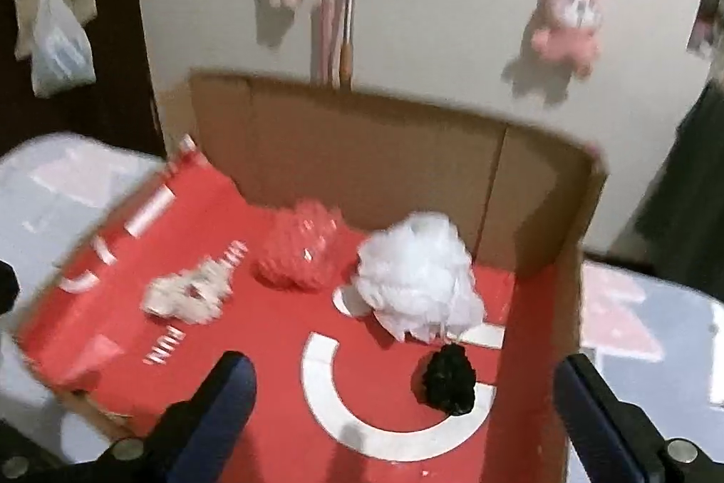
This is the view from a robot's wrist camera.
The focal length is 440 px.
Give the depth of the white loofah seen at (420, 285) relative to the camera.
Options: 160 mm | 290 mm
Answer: 290 mm
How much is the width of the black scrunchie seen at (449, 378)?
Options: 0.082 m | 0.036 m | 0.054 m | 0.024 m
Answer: 0.036 m
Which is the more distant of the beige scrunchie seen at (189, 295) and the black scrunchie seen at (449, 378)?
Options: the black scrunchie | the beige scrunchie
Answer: the beige scrunchie
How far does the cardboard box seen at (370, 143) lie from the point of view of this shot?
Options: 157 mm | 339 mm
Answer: 339 mm
